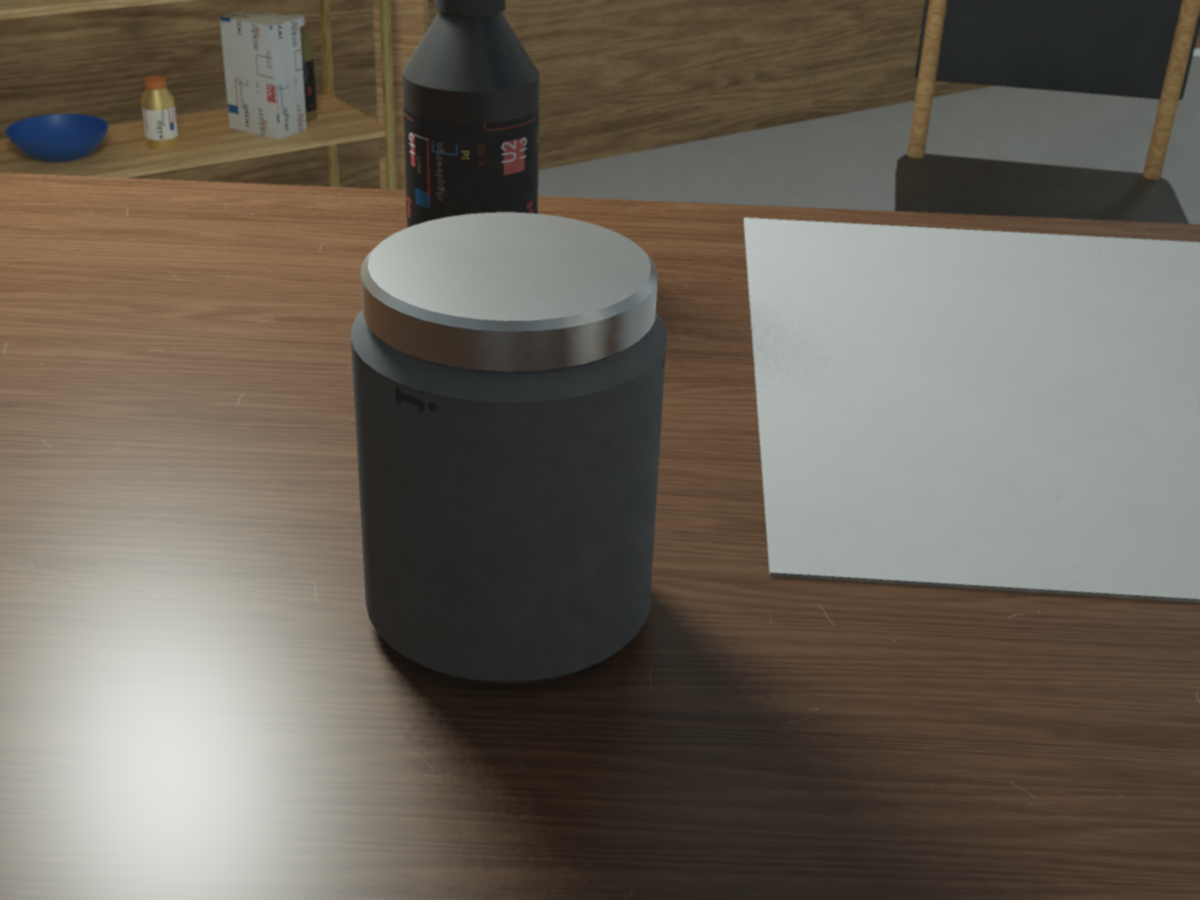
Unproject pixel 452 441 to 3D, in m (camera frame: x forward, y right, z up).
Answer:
(0.373, -0.038, 0.002)

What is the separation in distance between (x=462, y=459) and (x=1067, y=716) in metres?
0.188

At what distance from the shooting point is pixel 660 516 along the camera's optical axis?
500 mm

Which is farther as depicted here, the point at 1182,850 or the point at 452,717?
the point at 452,717

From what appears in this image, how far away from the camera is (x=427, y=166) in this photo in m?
0.633

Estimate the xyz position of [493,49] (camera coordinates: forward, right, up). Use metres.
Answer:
(0.615, -0.045, 0.169)

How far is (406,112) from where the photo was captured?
63.4 cm

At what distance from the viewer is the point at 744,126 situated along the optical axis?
13.262 ft

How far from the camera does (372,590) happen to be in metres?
0.423

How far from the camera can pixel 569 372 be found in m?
0.371

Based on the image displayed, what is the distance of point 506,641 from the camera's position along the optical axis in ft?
1.321

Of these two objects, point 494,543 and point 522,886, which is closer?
point 522,886

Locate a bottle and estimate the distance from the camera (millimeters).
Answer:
[470,116], 617 millimeters

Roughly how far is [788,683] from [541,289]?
0.137m

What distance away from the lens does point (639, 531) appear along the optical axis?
41.1 cm

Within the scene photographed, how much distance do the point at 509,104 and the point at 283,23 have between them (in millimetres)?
1724

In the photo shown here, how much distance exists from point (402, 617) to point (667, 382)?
0.210 meters

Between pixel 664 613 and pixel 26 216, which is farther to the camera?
pixel 26 216
